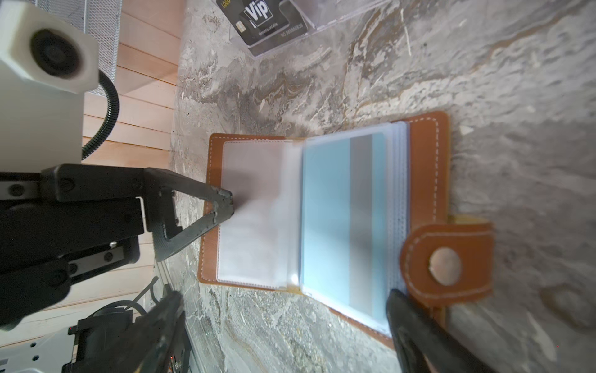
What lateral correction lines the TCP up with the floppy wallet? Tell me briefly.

Best guess: 3.4 cm to the right.

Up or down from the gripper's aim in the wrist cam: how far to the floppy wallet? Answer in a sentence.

Jog 1.1 cm up.

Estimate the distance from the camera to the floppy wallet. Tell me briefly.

12.0 cm, roughly.

